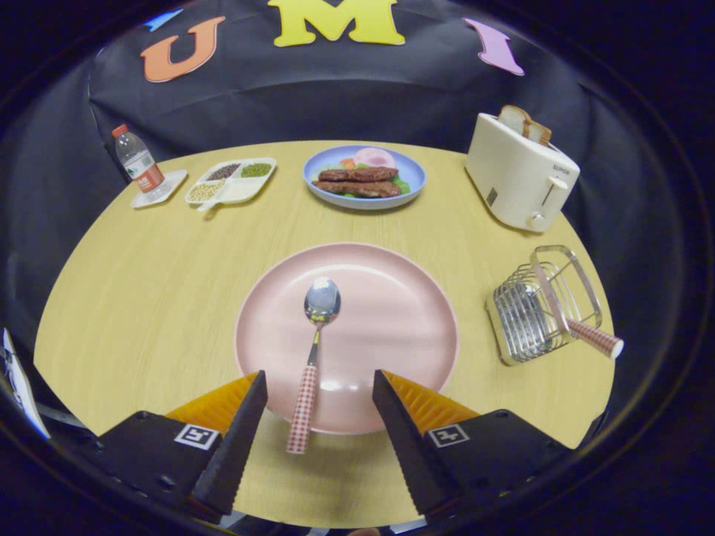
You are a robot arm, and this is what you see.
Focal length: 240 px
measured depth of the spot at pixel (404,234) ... 311 mm
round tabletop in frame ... yep
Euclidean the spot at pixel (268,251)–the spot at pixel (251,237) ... 40 mm
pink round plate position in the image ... (389,313)
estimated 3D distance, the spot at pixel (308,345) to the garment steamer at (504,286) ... garment steamer not visible
